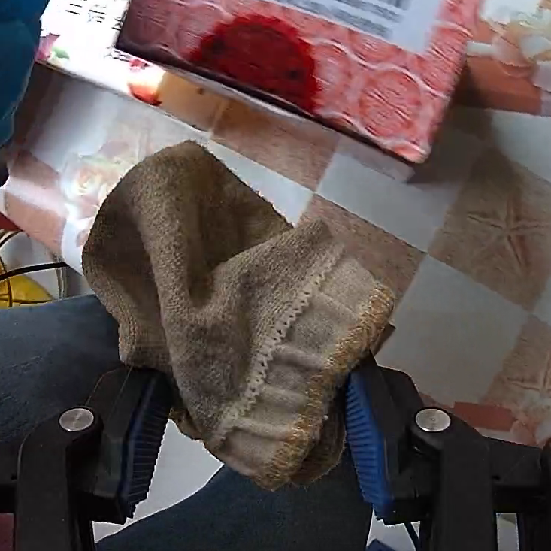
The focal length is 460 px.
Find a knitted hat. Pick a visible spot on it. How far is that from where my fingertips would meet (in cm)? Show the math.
Where the fingertips would meet: at (259, 340), depth ≈ 12.9 cm
Knitted hat: at (256, 310), depth ≈ 9.2 cm
Forward = object depth − fingertip depth = 9.2 − 12.9 = -3.7 cm
Right of the fingertips ≈ -0.1 cm
Down from the fingertips ≈ -1.7 cm
Distance = √(forward² + right² + down²) = √((-3.7)² + (-0.1)² + (-1.7)²) = 4.1 cm
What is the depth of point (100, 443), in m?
0.074
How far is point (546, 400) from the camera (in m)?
0.200
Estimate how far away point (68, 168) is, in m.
0.283
